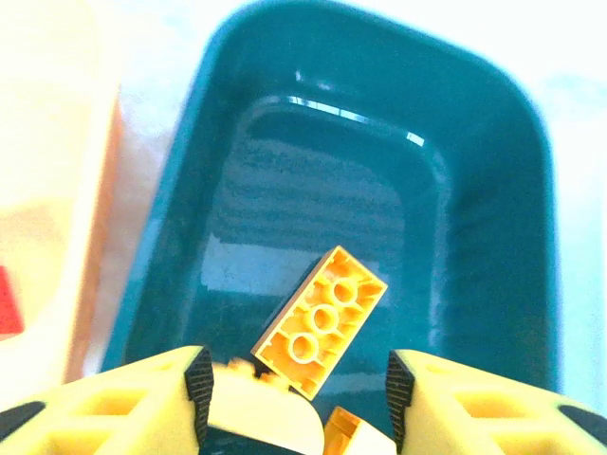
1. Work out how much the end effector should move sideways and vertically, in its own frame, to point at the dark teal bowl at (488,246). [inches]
You'd move 3.9 inches to the right and 0.8 inches down.
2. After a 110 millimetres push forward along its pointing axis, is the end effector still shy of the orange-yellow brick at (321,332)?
No.
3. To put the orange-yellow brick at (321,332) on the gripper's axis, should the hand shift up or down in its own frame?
The gripper should go down.
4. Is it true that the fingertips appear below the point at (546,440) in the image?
No.
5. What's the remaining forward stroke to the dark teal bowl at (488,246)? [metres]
0.103 metres or so.
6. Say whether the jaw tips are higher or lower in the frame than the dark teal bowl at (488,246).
In the frame, the jaw tips appear lower than the dark teal bowl at (488,246).
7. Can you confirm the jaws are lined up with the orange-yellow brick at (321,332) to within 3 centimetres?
No.
